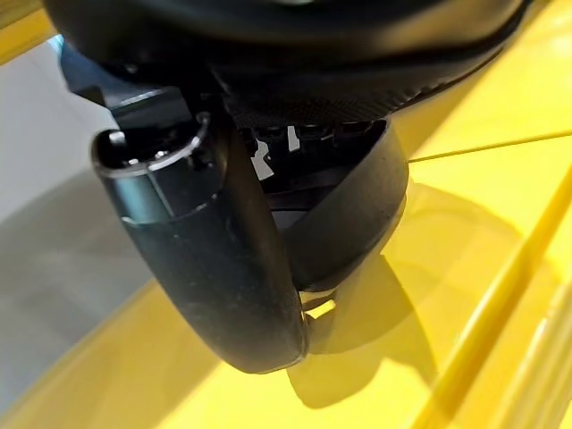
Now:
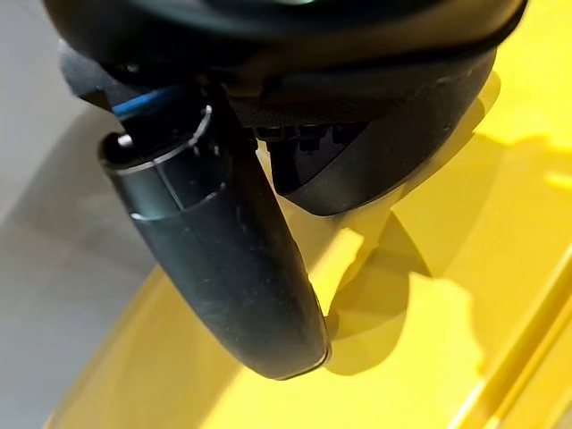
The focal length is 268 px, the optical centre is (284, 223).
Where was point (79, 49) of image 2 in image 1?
on the gripper
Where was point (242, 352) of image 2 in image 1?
on the gripper
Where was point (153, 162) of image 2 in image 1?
on the gripper
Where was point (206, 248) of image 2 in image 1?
on the gripper
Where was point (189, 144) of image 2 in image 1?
on the gripper
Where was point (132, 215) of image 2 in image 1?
on the gripper
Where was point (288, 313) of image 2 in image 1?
on the gripper
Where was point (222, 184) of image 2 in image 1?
on the gripper
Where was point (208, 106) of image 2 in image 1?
on the gripper
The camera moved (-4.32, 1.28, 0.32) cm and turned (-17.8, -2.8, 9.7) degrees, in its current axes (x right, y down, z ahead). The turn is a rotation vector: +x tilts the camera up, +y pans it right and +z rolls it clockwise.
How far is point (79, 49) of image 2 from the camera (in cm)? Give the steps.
Same point in image 1: it moves with the camera, so can't triangulate
Depth by eye ≈ 4.5 cm
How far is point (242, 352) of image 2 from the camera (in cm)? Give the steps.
Same point in image 1: it moves with the camera, so can't triangulate
Depth by eye ≈ 7.7 cm
